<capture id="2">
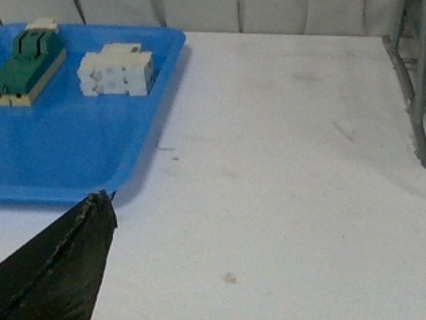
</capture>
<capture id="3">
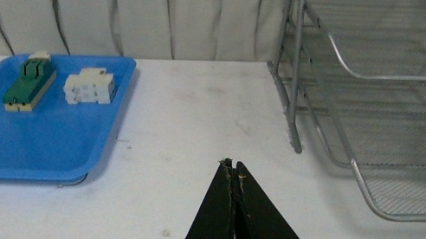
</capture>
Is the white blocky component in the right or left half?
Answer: left
